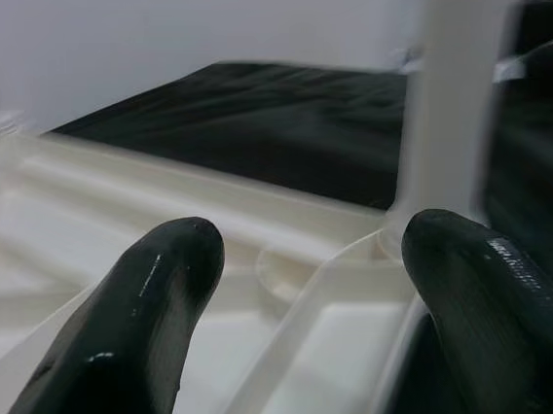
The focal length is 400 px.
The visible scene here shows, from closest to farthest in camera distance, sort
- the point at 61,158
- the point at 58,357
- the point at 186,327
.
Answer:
the point at 58,357
the point at 186,327
the point at 61,158

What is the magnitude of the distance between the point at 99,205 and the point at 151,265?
27.9 cm

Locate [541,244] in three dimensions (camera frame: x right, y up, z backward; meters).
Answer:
(0.168, -0.024, -0.247)

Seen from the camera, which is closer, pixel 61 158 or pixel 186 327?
pixel 186 327

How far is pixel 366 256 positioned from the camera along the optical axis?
21.9 cm

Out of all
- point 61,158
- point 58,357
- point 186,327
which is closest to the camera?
point 58,357

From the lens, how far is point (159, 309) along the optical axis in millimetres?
63

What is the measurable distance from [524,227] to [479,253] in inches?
9.10

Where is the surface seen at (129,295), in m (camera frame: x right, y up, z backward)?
(-0.023, -0.014, -0.062)

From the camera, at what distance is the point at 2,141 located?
40.0 cm

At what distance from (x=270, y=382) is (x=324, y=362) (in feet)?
0.087

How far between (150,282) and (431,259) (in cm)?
6.0

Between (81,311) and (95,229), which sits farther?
(95,229)

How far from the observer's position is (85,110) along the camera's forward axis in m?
0.534

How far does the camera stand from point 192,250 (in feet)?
0.278

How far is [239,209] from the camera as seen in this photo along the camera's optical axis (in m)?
0.280

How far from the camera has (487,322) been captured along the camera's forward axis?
0.066 m

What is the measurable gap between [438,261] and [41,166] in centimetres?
40.2

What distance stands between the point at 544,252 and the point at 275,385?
0.611 feet

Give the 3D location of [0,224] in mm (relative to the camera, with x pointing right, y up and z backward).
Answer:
(-217, -14, -308)

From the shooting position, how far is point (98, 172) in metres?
0.353

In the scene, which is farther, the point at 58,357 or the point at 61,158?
the point at 61,158

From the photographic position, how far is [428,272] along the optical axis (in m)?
0.089
